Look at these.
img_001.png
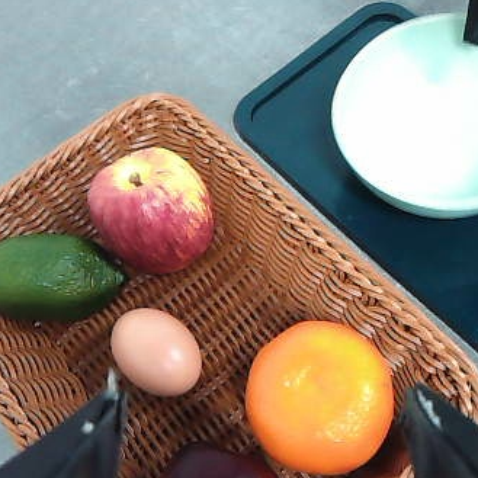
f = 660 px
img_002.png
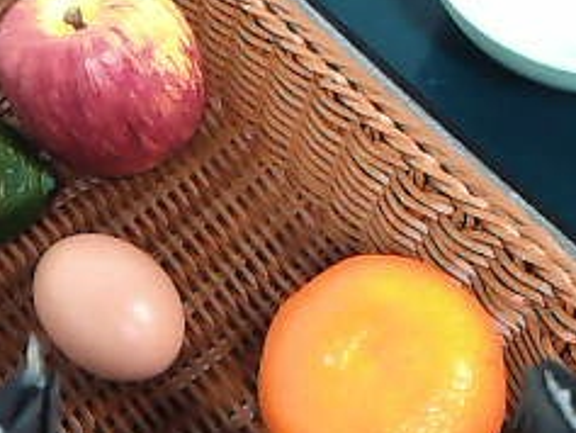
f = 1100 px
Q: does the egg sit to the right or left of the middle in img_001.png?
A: left
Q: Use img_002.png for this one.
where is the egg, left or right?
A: left
